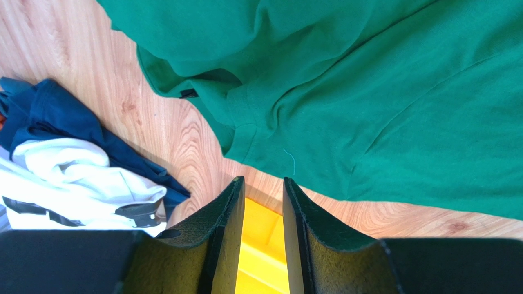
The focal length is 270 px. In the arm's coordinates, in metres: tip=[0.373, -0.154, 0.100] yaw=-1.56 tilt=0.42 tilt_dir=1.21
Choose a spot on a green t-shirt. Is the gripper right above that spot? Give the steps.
Green t-shirt: at (358, 99)
Going straight down, the gripper lands at: (301, 116)
Gap right in the image ≈ 0.036 m
Gap up in the image ≈ 0.020 m
Image right, in the arm's axes = (cos(yaw), sin(yaw)) = (cos(-1.56), sin(-1.56)) = (0.011, -1.000)
Image up, in the arm's axes = (-sin(yaw), cos(yaw)) = (1.000, 0.011)
Move = gap right · image right + gap up · image up = 0.036 · (0.011, -1.000) + 0.020 · (1.000, 0.011) = (0.020, -0.036) m
New position = tip + move = (0.373, -0.154) + (0.020, -0.036) = (0.393, -0.190) m
Length of the move = √(0.020² + (-0.036)²) = 0.041 m
Lined up (within 0.02 m)? 0.041 ≥ 0.02, so no
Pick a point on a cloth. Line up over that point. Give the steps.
Cloth: at (48, 115)
Going straight down, the gripper lands at: (301, 116)
Gap right in the image ≈ -0.293 m
Gap up in the image ≈ -0.063 m
Image right, in the arm's axes = (cos(yaw), sin(yaw)) = (cos(-1.56), sin(-1.56)) = (0.011, -1.000)
Image up, in the arm's axes = (-sin(yaw), cos(yaw)) = (1.000, 0.011)
Move = gap right · image right + gap up · image up = -0.293 · (0.011, -1.000) + (-0.063) · (1.000, 0.011) = (-0.066, 0.292) m
New position = tip + move = (0.373, -0.154) + (-0.066, 0.292) = (0.307, 0.138) m
Length of the move = √((-0.066)² + 0.292²) = 0.299 m
Lined up to begin with (within 0.02 m)? 0.299 ≥ 0.02, so no
